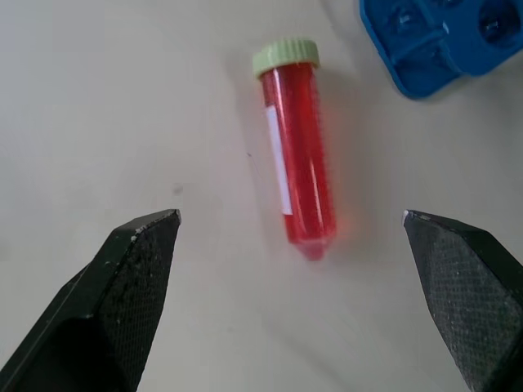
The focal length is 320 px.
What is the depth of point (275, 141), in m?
0.169
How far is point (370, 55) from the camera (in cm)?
19.1
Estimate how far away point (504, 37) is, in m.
0.162
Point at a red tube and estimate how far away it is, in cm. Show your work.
Location: (297, 155)
Opposite edges: (283, 39), (305, 255)
Span in the image = √((305 - 283)² + (255 - 39)²) = 217 px
Real span ≈ 11.4 cm
Depth = focal length × real span / span in the image = 320 × 11.4 / 217 = 16.8 cm
